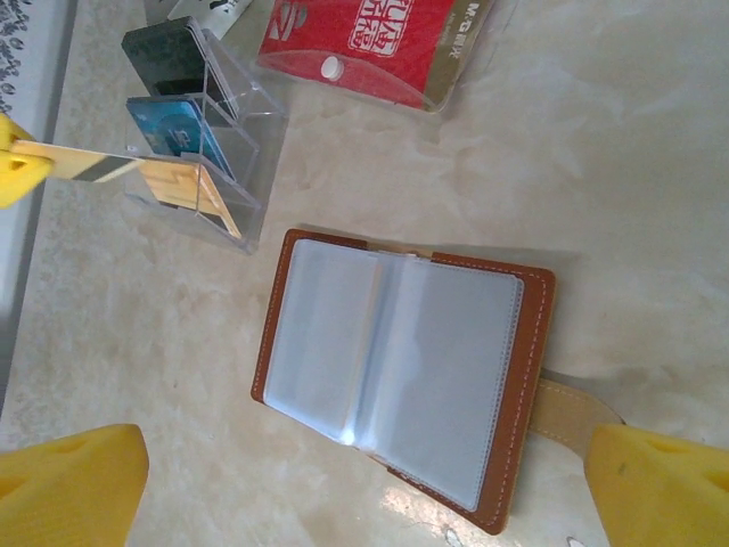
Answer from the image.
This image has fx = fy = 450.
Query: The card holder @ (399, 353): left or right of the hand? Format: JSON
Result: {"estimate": "right"}
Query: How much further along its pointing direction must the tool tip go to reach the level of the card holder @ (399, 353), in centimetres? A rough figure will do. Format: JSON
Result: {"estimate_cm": 10}
